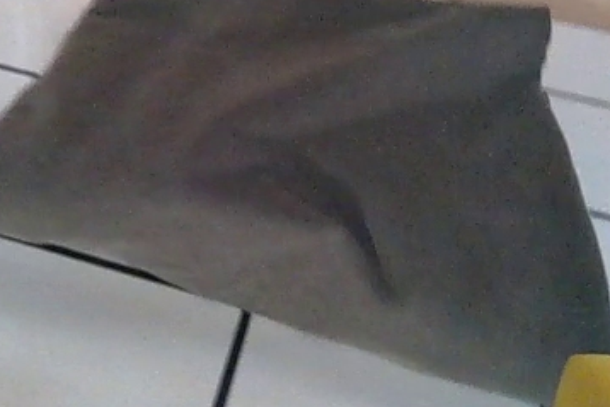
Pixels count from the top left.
| the grey cloth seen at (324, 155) depth value | 231 millimeters |
| the grey cloth sideways correction | right 36 millimeters |
